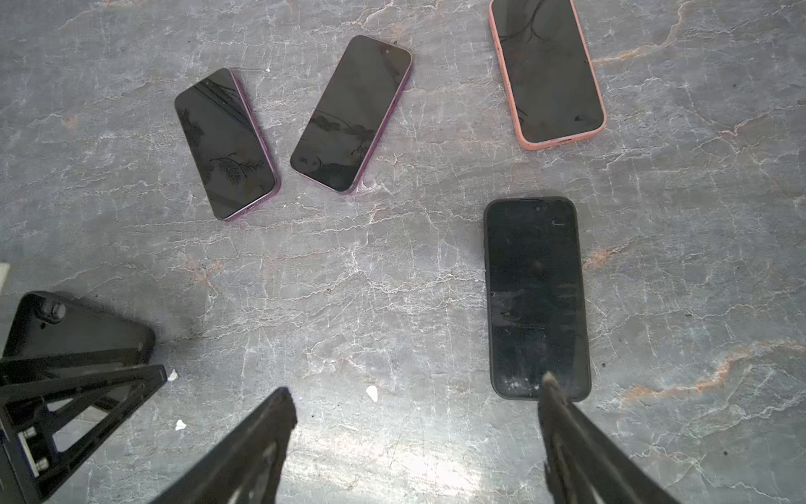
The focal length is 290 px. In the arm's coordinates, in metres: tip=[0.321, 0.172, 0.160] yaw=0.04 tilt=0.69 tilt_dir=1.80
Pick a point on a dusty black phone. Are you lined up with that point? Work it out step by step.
Dusty black phone: at (536, 297)
Going straight down, the gripper lands at: (438, 345)
Error right in the image ≈ 0.079 m
Error up in the image ≈ 0.036 m
Image right, in the arm's axes = (cos(yaw), sin(yaw)) = (cos(0.04), sin(0.04)) = (0.999, 0.040)
Image up, in the arm's axes = (-sin(yaw), cos(yaw)) = (-0.040, 0.999)
Move = error right · image right + error up · image up = 0.079 · (0.999, 0.040) + 0.036 · (-0.040, 0.999) = (0.077, 0.039) m
New position = tip + move = (0.321, 0.172) + (0.077, 0.039) = (0.398, 0.211) m
Distance to move = √(0.077² + 0.039²) = 0.086 m
Lined up (within 0.02 m)? 0.086 ≥ 0.02, so no
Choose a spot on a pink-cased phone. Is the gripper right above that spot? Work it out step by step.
Pink-cased phone: at (547, 72)
Going straight down, the gripper lands at: (438, 345)
Error right in the image ≈ 0.105 m
Error up in the image ≈ 0.222 m
Image right, in the arm's axes = (cos(yaw), sin(yaw)) = (cos(0.04), sin(0.04)) = (0.999, 0.040)
Image up, in the arm's axes = (-sin(yaw), cos(yaw)) = (-0.040, 0.999)
Move = error right · image right + error up · image up = 0.105 · (0.999, 0.040) + 0.222 · (-0.040, 0.999) = (0.096, 0.226) m
New position = tip + move = (0.321, 0.172) + (0.096, 0.226) = (0.417, 0.398) m
Distance to move = √(0.096² + 0.226²) = 0.246 m
Lined up (within 0.02 m)? 0.246 ≥ 0.02, so no
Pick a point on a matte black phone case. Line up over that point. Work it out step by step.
Matte black phone case: at (83, 325)
Going straight down, the gripper lands at: (438, 345)
Error right in the image ≈ -0.350 m
Error up in the image ≈ 0.017 m
Image right, in the arm's axes = (cos(yaw), sin(yaw)) = (cos(0.04), sin(0.04)) = (0.999, 0.040)
Image up, in the arm's axes = (-sin(yaw), cos(yaw)) = (-0.040, 0.999)
Move = error right · image right + error up · image up = -0.350 · (0.999, 0.040) + 0.017 · (-0.040, 0.999) = (-0.350, 0.003) m
New position = tip + move = (0.321, 0.172) + (-0.350, 0.003) = (-0.029, 0.175) m
Distance to move = √((-0.350)² + 0.003²) = 0.350 m
Lined up to begin with (within 0.02 m)? 0.350 ≥ 0.02, so no
